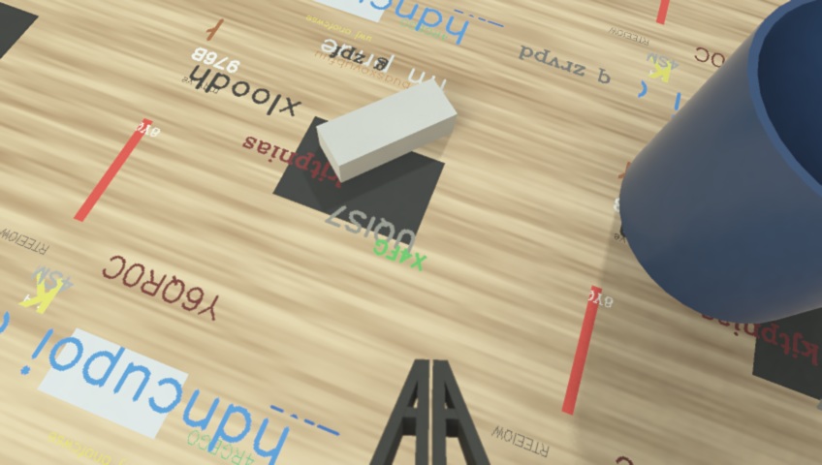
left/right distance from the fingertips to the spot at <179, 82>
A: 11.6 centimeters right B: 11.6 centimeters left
B
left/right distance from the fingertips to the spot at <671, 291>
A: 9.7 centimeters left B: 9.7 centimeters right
B
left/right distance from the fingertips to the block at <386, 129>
2.0 centimeters left
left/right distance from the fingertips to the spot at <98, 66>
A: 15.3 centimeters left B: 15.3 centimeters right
A
